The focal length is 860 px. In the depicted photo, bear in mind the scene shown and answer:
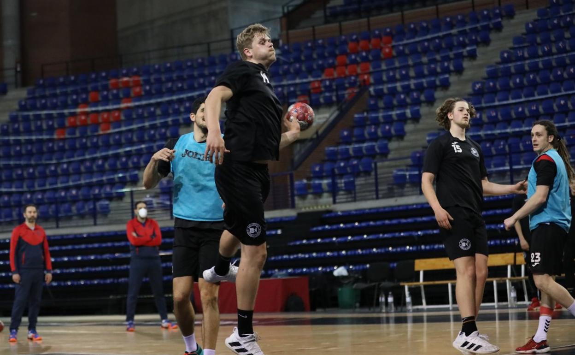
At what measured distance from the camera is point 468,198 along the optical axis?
6.89 meters

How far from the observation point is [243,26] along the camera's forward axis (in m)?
31.4

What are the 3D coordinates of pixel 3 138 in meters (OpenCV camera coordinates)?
(-9.78, -1.34, 29.66)

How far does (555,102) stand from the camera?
2030 cm

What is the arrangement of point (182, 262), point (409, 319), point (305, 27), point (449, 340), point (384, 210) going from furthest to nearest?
point (305, 27) → point (384, 210) → point (409, 319) → point (449, 340) → point (182, 262)

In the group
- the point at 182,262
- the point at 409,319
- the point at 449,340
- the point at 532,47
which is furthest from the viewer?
the point at 532,47

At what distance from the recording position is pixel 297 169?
74.9 ft

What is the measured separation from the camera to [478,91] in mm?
22609

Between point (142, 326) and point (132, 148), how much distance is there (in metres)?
13.1

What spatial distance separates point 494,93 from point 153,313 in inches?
402

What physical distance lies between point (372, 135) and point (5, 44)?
1731cm

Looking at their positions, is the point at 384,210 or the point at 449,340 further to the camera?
the point at 384,210

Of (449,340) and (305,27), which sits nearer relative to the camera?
(449,340)

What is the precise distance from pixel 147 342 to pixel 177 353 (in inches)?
82.4

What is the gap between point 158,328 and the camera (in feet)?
45.2

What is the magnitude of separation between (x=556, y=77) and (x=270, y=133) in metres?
17.1

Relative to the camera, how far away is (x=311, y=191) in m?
21.4

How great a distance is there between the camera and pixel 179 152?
22.6 feet

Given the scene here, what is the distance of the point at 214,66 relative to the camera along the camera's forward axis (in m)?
28.9

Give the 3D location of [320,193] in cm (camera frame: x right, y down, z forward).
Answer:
(82, 41, 2133)

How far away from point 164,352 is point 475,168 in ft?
11.5

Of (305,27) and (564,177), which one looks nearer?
(564,177)

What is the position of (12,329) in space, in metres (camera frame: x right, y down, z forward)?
(-3.93, 2.17, 12.29)
